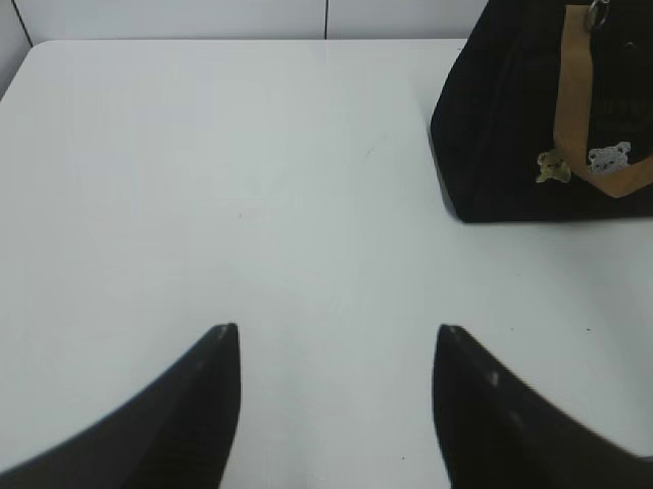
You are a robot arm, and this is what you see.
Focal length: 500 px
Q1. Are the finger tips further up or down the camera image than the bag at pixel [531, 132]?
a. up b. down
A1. b. down

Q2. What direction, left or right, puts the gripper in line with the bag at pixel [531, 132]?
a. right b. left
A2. a. right

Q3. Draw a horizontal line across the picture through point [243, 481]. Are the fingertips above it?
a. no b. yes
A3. b. yes

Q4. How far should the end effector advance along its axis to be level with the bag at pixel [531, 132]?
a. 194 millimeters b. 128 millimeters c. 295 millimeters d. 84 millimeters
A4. c. 295 millimeters

